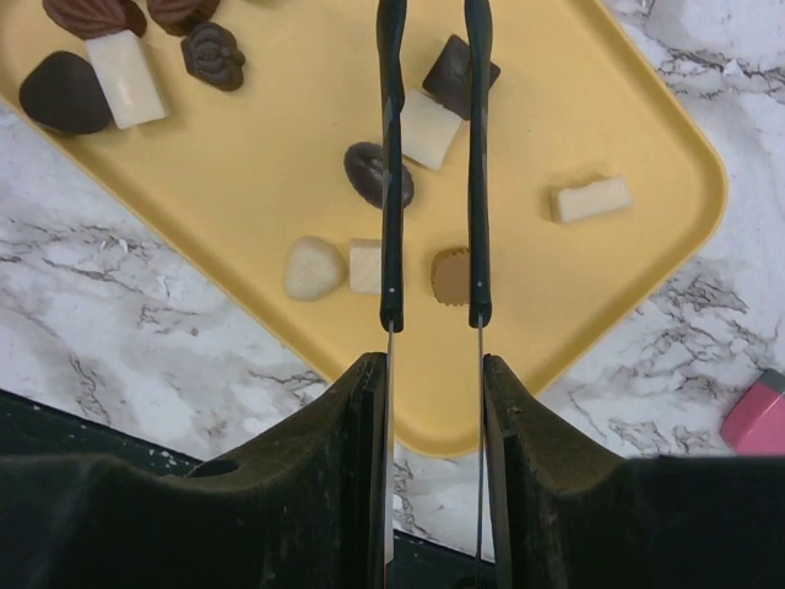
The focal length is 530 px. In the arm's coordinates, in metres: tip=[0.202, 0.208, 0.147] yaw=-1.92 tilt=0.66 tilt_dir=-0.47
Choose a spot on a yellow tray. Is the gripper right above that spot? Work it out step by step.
Yellow tray: at (225, 172)
Spot straight below the gripper: (423, 280)
Error right in the image: about -0.094 m
Error up in the image: about 0.056 m
Image right, in the arm's axes = (cos(yaw), sin(yaw)) = (cos(-1.92), sin(-1.92)) = (-0.342, -0.940)
Image up, in the arm's axes = (-sin(yaw), cos(yaw)) = (0.940, -0.342)
Move = error right * image right + error up * image up = -0.094 * (-0.342, -0.940) + 0.056 * (0.940, -0.342) = (0.085, 0.069) m
New position = tip + move = (0.202, 0.208) + (0.085, 0.069) = (0.287, 0.277) m
Length of the move = sqrt(0.085^2 + 0.069^2) = 0.109 m
Lined up (within 0.02 m)? 0.109 >= 0.02, so no
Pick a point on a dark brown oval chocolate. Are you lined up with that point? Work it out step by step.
Dark brown oval chocolate: at (362, 160)
Spot straight below the gripper: (423, 280)
Error right in the image: about -0.026 m
Error up in the image: about 0.060 m
Image right, in the arm's axes = (cos(yaw), sin(yaw)) = (cos(-1.92), sin(-1.92)) = (-0.342, -0.940)
Image up, in the arm's axes = (-sin(yaw), cos(yaw)) = (0.940, -0.342)
Move = error right * image right + error up * image up = -0.026 * (-0.342, -0.940) + 0.060 * (0.940, -0.342) = (0.065, 0.004) m
New position = tip + move = (0.202, 0.208) + (0.065, 0.004) = (0.267, 0.212) m
Length of the move = sqrt(0.065^2 + 0.004^2) = 0.065 m
Lined up (within 0.02 m)? 0.065 >= 0.02, so no
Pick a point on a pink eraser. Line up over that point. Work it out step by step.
Pink eraser: at (778, 420)
Spot straight below the gripper: (423, 280)
Error right in the image: about 0.197 m
Error up in the image: about -0.083 m
Image right, in the arm's axes = (cos(yaw), sin(yaw)) = (cos(-1.92), sin(-1.92)) = (-0.342, -0.940)
Image up, in the arm's axes = (-sin(yaw), cos(yaw)) = (0.940, -0.342)
Move = error right * image right + error up * image up = 0.197 * (-0.342, -0.940) + (-0.083) * (0.940, -0.342) = (-0.145, -0.157) m
New position = tip + move = (0.202, 0.208) + (-0.145, -0.157) = (0.057, 0.051) m
Length of the move = sqrt((-0.145)^2 + (-0.157)^2) = 0.214 m
Lined up to begin with (within 0.02 m)? 0.214 >= 0.02, so no
